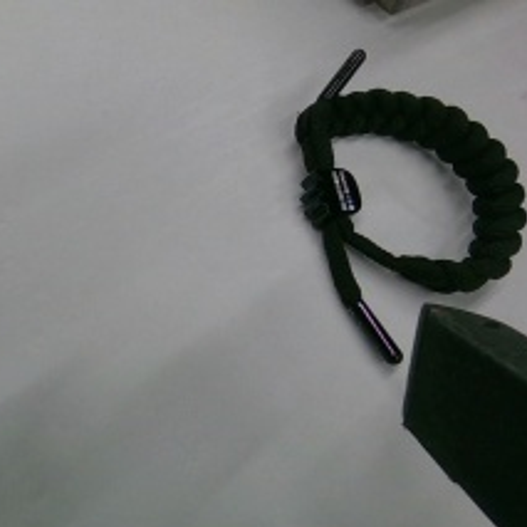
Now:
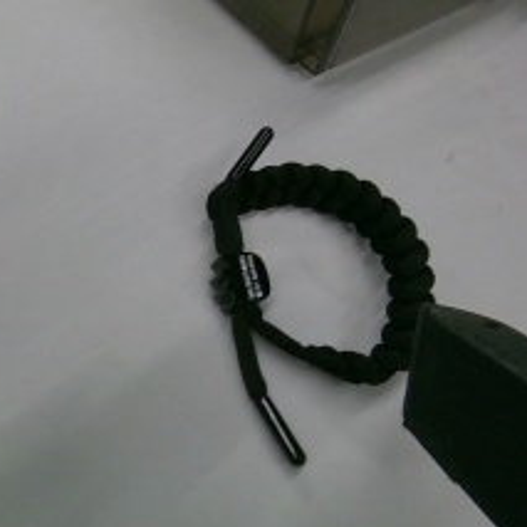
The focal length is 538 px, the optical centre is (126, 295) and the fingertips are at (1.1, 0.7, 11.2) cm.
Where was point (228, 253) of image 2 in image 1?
[321, 169]
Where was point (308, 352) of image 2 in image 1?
[400, 261]
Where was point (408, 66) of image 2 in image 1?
[481, 9]
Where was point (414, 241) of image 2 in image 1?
[503, 160]
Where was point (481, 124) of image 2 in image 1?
out of view
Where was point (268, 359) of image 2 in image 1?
[361, 268]
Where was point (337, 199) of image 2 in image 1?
[421, 125]
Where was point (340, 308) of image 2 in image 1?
[426, 226]
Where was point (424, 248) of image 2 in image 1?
[513, 167]
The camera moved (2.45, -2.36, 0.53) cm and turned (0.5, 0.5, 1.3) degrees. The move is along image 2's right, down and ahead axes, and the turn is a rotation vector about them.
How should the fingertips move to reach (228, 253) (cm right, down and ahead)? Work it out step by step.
Match in image 1: (321, 169)
Lens distortion: small
Corrected for the turn = (321, 169) rotated by (-0.5, -0.5, -1.3) degrees = (312, 170)
Disparity in x = 312 - 228 = 84 px
Pixels from centre = 312 - 126 = 186 px
Depth = (focal length * move right - pixels from centre * move ahead) / disparity = (538 * 2.45 - 186 * 0.53) / 84 = (1318.1 - 98.58) / 84 = 1219.52 / 84 = 14.5 cm
Right of the camera = (x - centre x) * depth / focal length = (228 - 126) * 14.5 / 538 = 2.7 cm
Down from the camera = (y - centre y) * depth / focal length = (253 - 295) * 14.5 / 538 = -1.1 cm
Offset = (right, down, depth) - fingertips = (2.7, -1.1, 14.5) - (1.1, 0.7, 11.2) = (1.6, -1.8, 3.3) cm
Between the fingers? no
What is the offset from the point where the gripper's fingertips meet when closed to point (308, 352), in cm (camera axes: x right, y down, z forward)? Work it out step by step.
Match in image 1: (400, 261)
Lens distortion: small
Corrected for the turn = (400, 261) rotated by (-0.5, -0.5, -1.3) degrees = (393, 260)
Disparity in y = 260 - 352 = -92 px
Pixels from centre = 260 - 295 = -35 px
Depth = (focal length * move down - pixels from centre * move ahead) / disparity = (538 * (-2.36) - (-35) * 0.53) / (-92) = (-1269.68 - (-18.55)) / (-92) = -1251.13 / (-92) = 13.6 cm
Right of the camera = (x - centre x) * depth / focal length = (308 - 126) * 13.6 / 538 = 4.6 cm
Down from the camera = (y - centre y) * depth / focal length = (352 - 295) * 13.6 / 538 = 1.4 cm
Offset = (right, down, depth) - fingertips = (4.6, 1.4, 13.6) - (1.1, 0.7, 11.2) = (3.5, 0.7, 2.4) cm
Between the fingers? no
